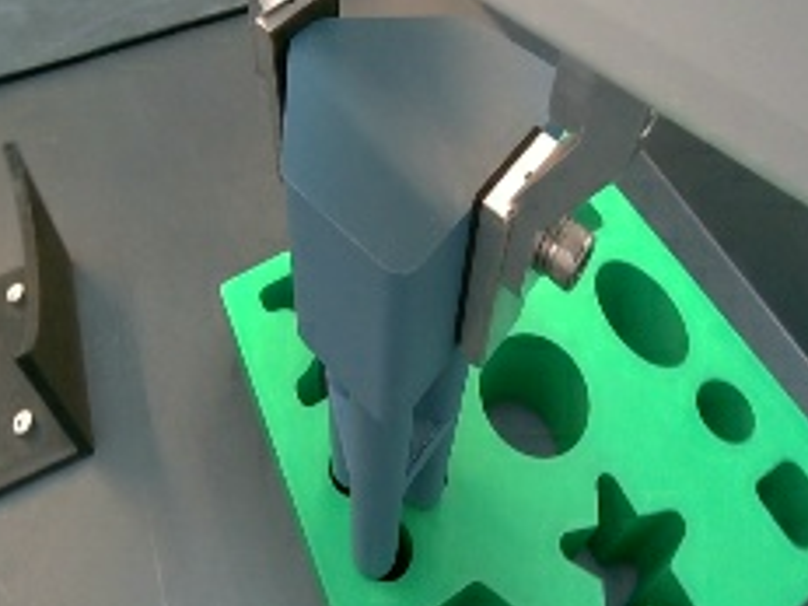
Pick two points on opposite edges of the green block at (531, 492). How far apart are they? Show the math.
Actual size ≈ 23.4 cm
Endpoints: (315, 567), (791, 403)
Apparent size = √((791 − 315)² + (567 − 403)²) = 503 px
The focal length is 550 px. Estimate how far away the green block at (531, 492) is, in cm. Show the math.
Depth = focal length × actual size / apparent size = 550 × 23.4 / 503 = 25.6 cm
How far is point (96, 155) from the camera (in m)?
0.41
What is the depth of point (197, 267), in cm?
36.3
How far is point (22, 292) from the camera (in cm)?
34.1
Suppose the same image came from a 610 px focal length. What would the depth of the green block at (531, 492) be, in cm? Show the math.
Depth = focal length × actual size / apparent size = 610 × 23.4 / 503 = 28.4 cm
